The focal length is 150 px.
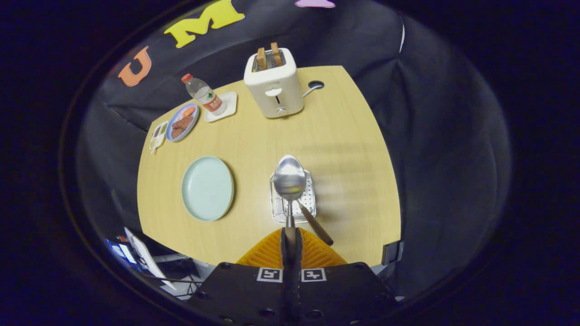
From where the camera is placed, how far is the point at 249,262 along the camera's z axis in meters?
0.073

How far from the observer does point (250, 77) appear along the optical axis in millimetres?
258

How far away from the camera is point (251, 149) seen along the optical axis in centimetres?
38.8

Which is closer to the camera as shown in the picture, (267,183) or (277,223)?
(277,223)

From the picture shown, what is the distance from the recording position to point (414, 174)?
498 millimetres

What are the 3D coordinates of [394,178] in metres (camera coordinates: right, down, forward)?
(0.257, 0.036, 0.309)

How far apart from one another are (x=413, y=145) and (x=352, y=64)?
1.814 ft

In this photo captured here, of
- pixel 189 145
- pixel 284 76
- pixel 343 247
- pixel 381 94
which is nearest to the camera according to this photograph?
pixel 284 76

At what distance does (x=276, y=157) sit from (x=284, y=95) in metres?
0.179

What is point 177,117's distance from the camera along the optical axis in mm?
462

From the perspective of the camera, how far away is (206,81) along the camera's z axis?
51.8 cm

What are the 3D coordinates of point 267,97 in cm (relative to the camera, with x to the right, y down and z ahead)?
(-6.3, -18.5, 30.0)

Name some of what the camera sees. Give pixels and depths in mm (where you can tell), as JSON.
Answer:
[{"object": "wire cutlery holder", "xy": [309, 201]}, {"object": "brown handle", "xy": [316, 224]}, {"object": "wooden table", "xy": [344, 149], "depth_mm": 352}, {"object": "water bottle", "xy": [204, 94]}, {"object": "white toaster", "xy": [274, 86], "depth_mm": 269}, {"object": "pale green plate", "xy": [207, 189], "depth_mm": 360}]

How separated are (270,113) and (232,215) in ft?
1.081

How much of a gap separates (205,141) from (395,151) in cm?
87.7

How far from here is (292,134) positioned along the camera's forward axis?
0.386 meters

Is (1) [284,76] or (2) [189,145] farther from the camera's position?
(2) [189,145]

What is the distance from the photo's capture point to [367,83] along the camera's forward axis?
61.2 centimetres
